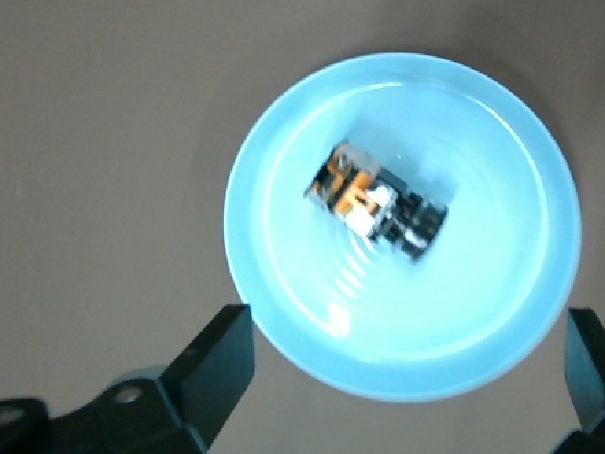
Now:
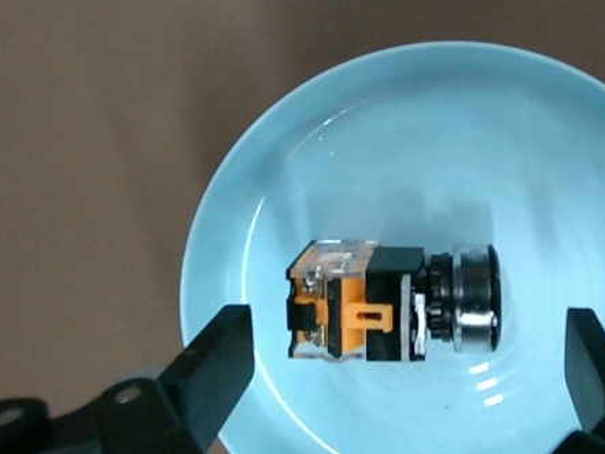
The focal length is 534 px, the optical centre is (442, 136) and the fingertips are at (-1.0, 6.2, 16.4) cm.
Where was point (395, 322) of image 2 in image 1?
[373, 213]
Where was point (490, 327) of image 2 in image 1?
[419, 248]
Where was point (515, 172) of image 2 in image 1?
[484, 175]
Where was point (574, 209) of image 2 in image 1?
[503, 215]
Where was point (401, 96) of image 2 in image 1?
[446, 93]
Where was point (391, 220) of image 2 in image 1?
[399, 157]
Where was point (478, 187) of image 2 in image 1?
[459, 171]
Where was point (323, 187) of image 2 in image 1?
[370, 114]
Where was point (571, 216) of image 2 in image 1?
[499, 218]
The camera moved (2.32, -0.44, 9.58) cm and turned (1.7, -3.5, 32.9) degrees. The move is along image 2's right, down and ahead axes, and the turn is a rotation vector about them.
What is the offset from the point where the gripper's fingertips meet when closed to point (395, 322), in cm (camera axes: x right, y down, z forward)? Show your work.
Same point in image 1: (373, 213)
Lens distortion: small
With the camera's turn undone = (373, 213) rotated by (-1.7, 3.5, -32.9) degrees = (461, 244)
Disparity in y = 244 - 322 = -78 px
Pixels from centre = 244 - 136 = 108 px
Depth = (focal length × move down - pixels from centre × move ahead) / disparity = (534 × (-0.44) - 108 × 9.58) / (-78) = (-234.96 - 1034.64) / (-78) = -1269.6 / (-78) = 16.3 cm
Right of the camera = (x - centre x) × depth / focal length = (395 - 442) × 16.3 / 534 = -1.4 cm
Down from the camera = (y - centre y) × depth / focal length = (322 - 136) × 16.3 / 534 = 5.7 cm
From the fingertips = (right, down, depth) - fingertips = (-1.4, 5.7, 16.3) - (-1.0, 6.2, 16.4) = (-0.4, -0.5, -0.1) cm
Between the fingers? yes
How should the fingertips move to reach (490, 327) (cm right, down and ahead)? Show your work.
Same point in image 1: (419, 248)
Lens distortion: small
With the camera's turn undone = (419, 248) rotated by (-1.7, 3.5, -32.9) degrees = (519, 249)
Disparity in y = 249 - 327 = -78 px
Pixels from centre = 249 - 136 = 113 px
Depth = (focal length × move down - pixels from centre × move ahead) / disparity = (534 × (-0.44) - 113 × 9.58) / (-78) = (-234.96 - 1082.54) / (-78) = -1317.5 / (-78) = 16.9 cm
Right of the camera = (x - centre x) × depth / focal length = (490 - 442) × 16.9 / 534 = 1.5 cm
Down from the camera = (y - centre y) × depth / focal length = (327 - 136) × 16.9 / 534 = 6.0 cm
From the fingertips = (right, down, depth) - fingertips = (1.5, 6.0, 16.9) - (-1.0, 6.2, 16.4) = (2.5, -0.2, 0.5) cm
Between the fingers? maybe
